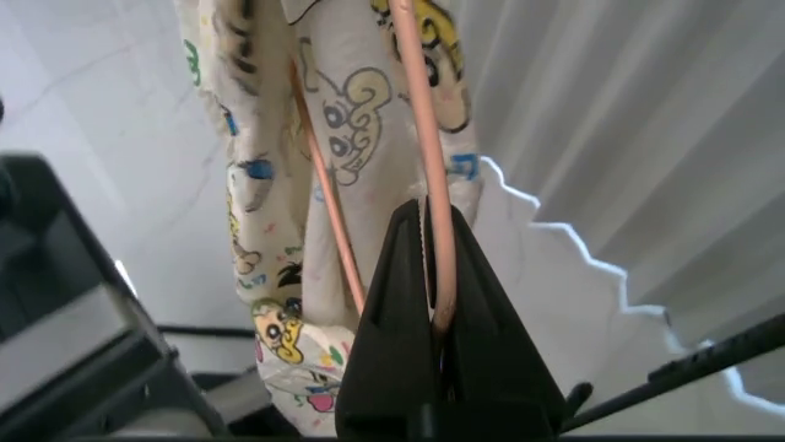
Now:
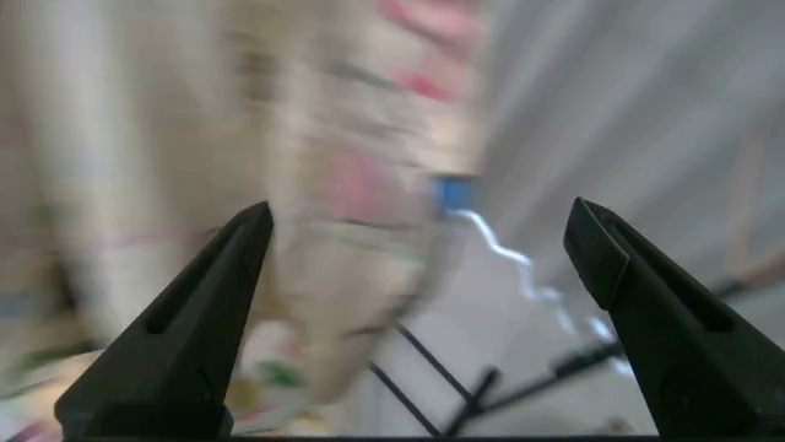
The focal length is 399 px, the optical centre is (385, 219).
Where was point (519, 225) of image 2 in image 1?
[617, 235]
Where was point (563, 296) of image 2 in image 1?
[666, 313]
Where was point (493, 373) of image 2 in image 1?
[586, 389]
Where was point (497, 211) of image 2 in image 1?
[593, 221]
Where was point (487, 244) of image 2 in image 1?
[582, 256]
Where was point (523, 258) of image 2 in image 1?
[622, 271]
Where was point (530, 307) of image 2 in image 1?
[631, 323]
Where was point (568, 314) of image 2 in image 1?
[676, 334]
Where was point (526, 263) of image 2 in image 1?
[624, 277]
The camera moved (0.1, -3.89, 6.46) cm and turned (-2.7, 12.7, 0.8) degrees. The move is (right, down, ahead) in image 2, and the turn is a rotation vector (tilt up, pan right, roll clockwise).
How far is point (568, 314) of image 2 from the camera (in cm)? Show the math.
In image 1: (676, 334)
Lens distortion: too large to triangulate
Estimated depth: about 134.5 cm
